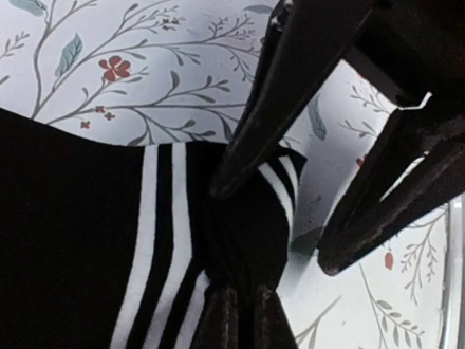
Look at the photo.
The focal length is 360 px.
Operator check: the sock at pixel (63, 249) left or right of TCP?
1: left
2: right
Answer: 1: left
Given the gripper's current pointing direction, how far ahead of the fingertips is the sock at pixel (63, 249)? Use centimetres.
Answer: 0.5 cm
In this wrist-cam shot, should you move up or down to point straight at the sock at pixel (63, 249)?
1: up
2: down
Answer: 1: up
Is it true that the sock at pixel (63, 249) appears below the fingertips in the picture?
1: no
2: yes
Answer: 1: no
